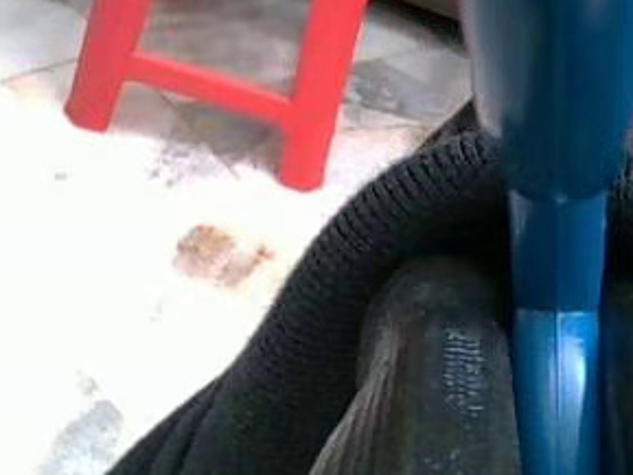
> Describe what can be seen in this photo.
A glossy blue, tapered object stands upright on the right, in front of dark ribbed material and a dark rounded part. Behind them is a pale, brightly lit floor with some brownish and grey patches. Red legs joined by a crossbar stand on the floor at the top left.
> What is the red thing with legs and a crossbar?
Probably a stool, only partly in view.
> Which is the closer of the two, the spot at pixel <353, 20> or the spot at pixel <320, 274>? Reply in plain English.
Between the spot at pixel <353, 20> and the spot at pixel <320, 274>, the one closer to the camera is the spot at pixel <320, 274>.
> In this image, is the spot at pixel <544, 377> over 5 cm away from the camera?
Yes.
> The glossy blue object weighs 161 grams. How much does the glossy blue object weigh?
161 grams
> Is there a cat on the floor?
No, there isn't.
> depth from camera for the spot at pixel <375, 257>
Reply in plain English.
The spot at pixel <375, 257> lies at roughly 9.1 cm from the camera.
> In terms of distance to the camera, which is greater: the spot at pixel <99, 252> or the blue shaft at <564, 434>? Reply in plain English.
Of the pair the spot at pixel <99, 252> and the blue shaft at <564, 434>, the one farther out is the spot at pixel <99, 252>.
